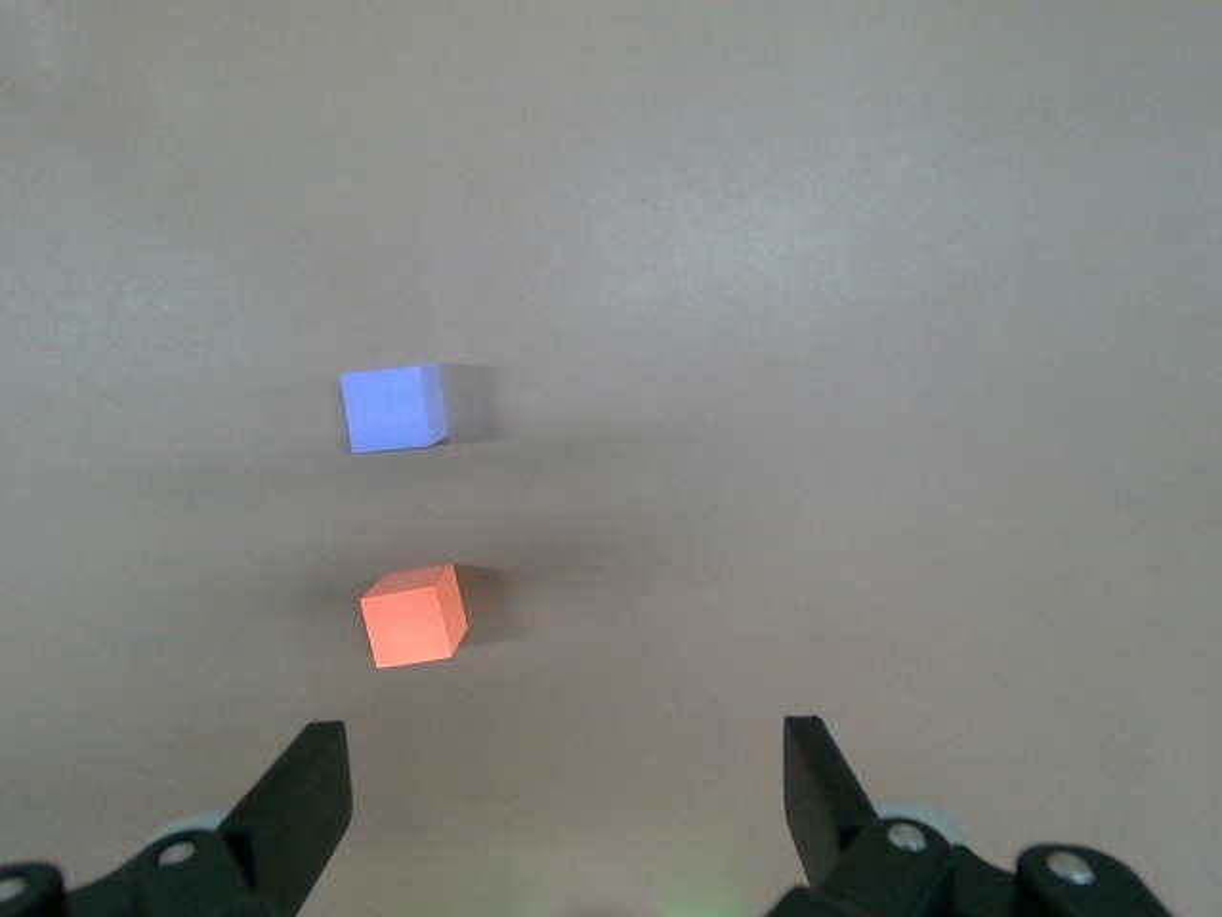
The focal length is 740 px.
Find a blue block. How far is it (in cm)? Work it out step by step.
Pixel: (392, 405)
Edges: (390, 369), (400, 447)
Span in pixels = sqrt((400 - 390)^2 + (447 - 369)^2) = 79 px
Physical span: about 5.8 cm
Distance from the camera = focal length * physical span / span in pixels = 740 * 5.8 / 79 = 54.3 cm
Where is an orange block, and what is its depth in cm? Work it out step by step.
Pixel: (413, 612)
Edges: (368, 624), (462, 608)
Span in pixels = sqrt((462 - 368)^2 + (624 - 608)^2) = 95 px
Physical span: about 7.5 cm
Distance from the camera = focal length * physical span / span in pixels = 740 * 7.5 / 95 = 58.4 cm
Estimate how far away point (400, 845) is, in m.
0.69
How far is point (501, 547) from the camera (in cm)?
63.0
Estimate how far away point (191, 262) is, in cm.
59.1
